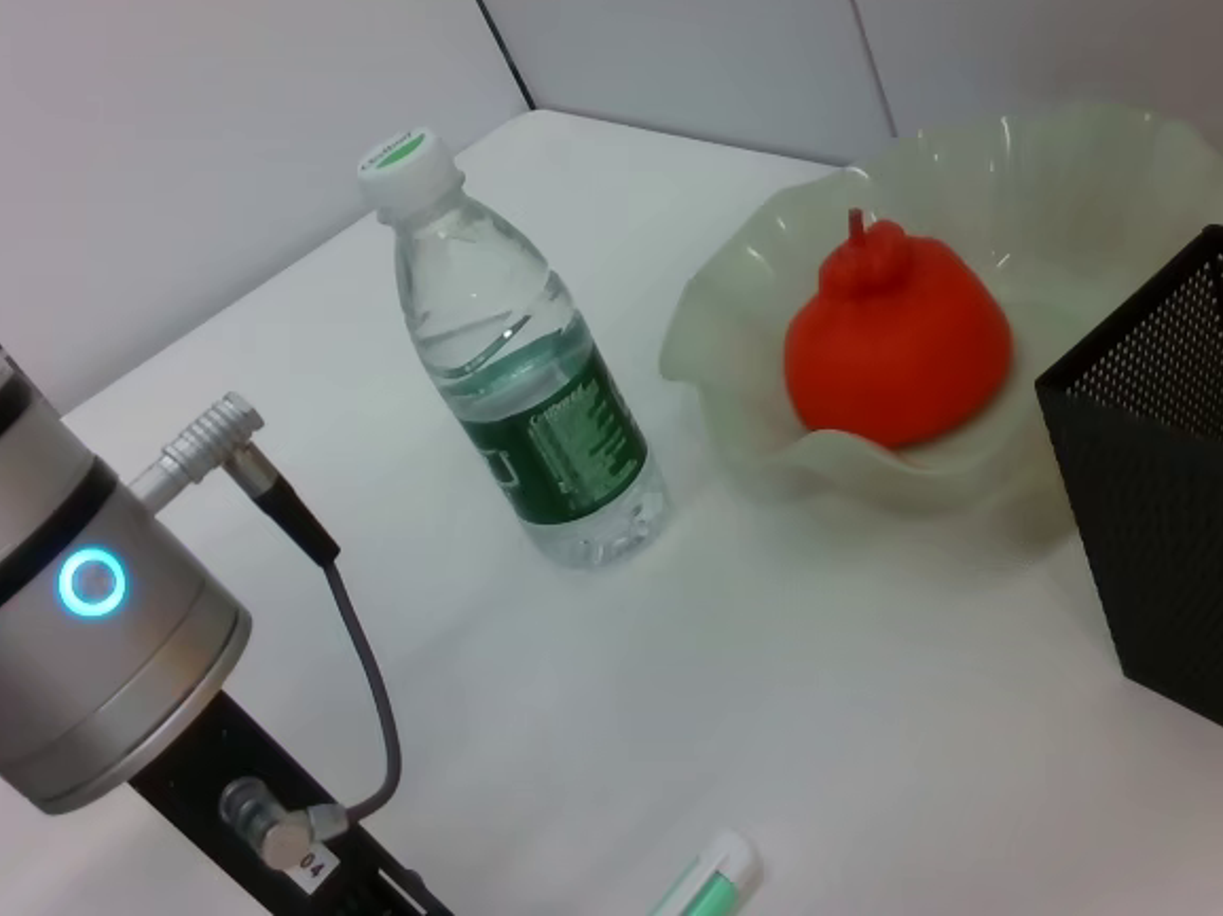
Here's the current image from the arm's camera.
1. To reach the fruit plate at column 1094, row 142, which vertical direction in the picture must the orange at column 898, row 339 travel?
up
2. Should the bottle go down or up in the frame in order to reach the fruit plate at column 1094, row 142?
up
3. is the bottle left or right of the fruit plate at column 1094, row 142 in this picture?
left
4. Is the fruit plate at column 1094, row 142 to the right of the orange at column 898, row 339 or to the left of it, in the image?
right
5. is the bottle less than 70 mm across
yes
